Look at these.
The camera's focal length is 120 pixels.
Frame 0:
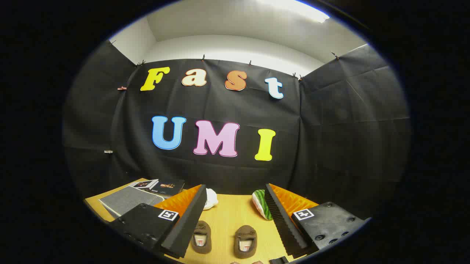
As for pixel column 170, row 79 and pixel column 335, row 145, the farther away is pixel column 170, row 79.
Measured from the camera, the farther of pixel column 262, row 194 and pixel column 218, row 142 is pixel column 218, row 142.
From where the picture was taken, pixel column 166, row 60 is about 0.898m away.
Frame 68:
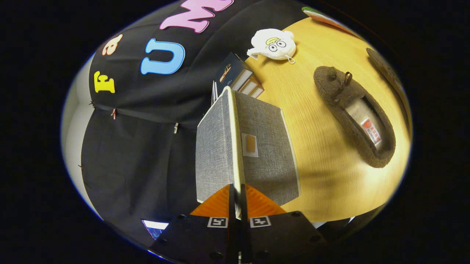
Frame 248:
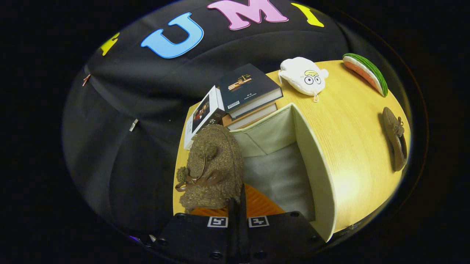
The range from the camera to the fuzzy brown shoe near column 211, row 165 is 0.131m.
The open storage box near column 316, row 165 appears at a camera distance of 0.149m.
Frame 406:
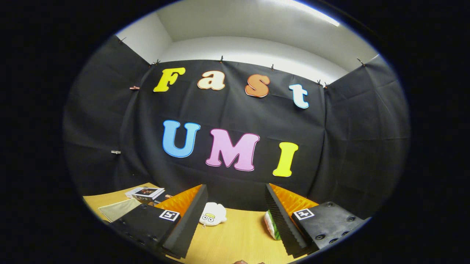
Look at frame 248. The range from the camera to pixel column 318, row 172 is 0.147m.
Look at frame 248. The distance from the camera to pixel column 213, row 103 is 0.391m.
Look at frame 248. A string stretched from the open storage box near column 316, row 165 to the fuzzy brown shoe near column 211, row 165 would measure 0.151m.
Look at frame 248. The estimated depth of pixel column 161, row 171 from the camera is 0.716m.
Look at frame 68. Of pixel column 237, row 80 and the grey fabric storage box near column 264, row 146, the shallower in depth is the grey fabric storage box near column 264, row 146.
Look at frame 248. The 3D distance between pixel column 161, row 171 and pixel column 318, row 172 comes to 0.913m.
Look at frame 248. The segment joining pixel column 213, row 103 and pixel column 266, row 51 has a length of 0.477m.
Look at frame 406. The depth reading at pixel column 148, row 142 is 0.824m.
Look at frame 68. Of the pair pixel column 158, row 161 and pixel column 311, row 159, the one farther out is pixel column 158, row 161.
